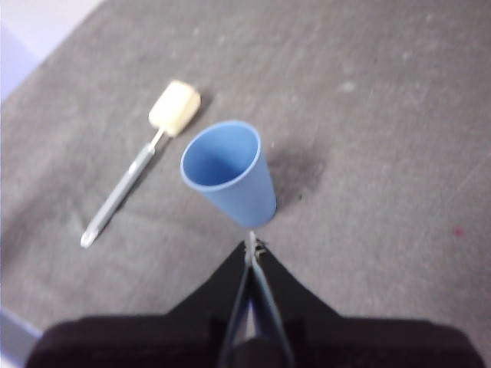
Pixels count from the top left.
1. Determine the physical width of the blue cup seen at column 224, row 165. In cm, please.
7.6 cm.
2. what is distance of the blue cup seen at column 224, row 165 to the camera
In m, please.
0.389 m.
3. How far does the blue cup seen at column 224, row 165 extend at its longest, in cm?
11.3 cm.
